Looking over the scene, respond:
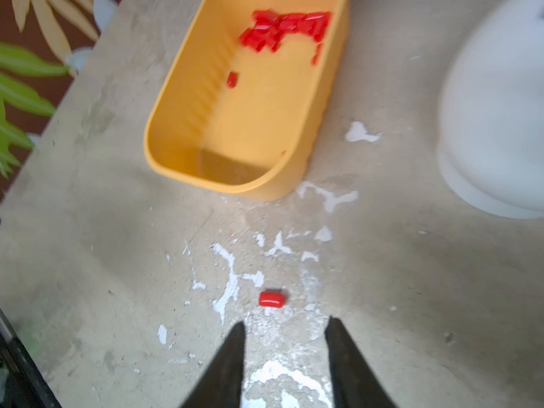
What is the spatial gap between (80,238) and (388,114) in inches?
15.35

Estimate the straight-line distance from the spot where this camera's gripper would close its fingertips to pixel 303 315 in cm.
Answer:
10.6

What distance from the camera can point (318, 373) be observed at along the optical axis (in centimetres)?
17.8

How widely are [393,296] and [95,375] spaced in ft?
0.998

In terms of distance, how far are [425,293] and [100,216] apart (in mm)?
368

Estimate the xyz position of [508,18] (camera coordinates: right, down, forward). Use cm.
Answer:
(11.9, -8.7, 10.7)

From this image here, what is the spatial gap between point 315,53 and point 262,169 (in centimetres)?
13.7

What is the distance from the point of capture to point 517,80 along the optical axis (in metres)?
0.096

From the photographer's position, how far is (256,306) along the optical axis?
208 mm

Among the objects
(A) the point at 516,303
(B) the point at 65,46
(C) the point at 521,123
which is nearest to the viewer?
(C) the point at 521,123

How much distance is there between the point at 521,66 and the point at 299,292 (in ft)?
0.612

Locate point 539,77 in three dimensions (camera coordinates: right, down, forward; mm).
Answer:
(113, -50, 89)

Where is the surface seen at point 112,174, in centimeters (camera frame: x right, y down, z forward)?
(-21.4, -3.7, 32.3)

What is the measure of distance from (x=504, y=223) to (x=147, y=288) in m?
0.327

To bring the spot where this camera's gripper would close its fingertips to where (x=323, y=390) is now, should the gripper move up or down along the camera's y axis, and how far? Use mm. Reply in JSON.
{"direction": "down", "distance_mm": 83}

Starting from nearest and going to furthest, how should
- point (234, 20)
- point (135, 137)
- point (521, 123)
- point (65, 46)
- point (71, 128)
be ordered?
point (521, 123)
point (234, 20)
point (135, 137)
point (71, 128)
point (65, 46)

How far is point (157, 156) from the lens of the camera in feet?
0.708

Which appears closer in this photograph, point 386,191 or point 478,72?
point 478,72

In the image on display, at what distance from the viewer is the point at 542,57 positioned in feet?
0.289

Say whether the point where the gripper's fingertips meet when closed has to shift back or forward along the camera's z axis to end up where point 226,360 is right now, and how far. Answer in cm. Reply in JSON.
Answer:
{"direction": "back", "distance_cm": 2.3}

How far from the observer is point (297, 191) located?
0.729 feet

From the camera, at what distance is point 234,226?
0.778ft

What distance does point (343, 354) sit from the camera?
2.87 inches

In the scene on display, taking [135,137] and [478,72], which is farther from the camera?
[135,137]

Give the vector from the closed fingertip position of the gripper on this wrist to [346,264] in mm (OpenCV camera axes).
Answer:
(57, -3, 95)

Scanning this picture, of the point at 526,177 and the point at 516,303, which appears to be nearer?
the point at 526,177

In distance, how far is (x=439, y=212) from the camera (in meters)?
0.175
